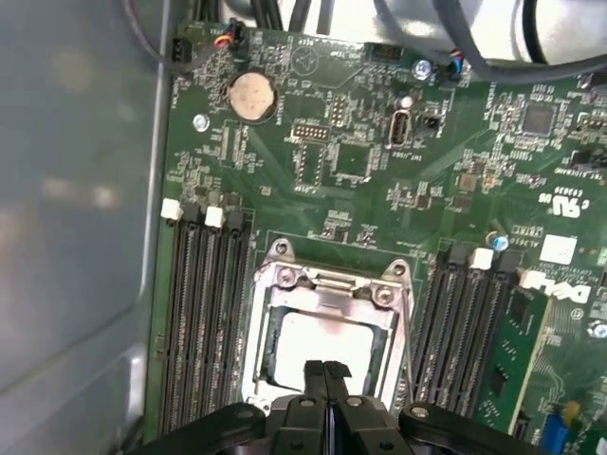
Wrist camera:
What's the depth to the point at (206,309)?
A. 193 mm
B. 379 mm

A

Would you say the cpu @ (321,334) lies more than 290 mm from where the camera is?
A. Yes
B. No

B

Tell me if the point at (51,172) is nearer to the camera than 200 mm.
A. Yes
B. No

A

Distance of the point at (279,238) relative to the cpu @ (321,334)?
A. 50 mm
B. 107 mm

A

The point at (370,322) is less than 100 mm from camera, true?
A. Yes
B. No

B

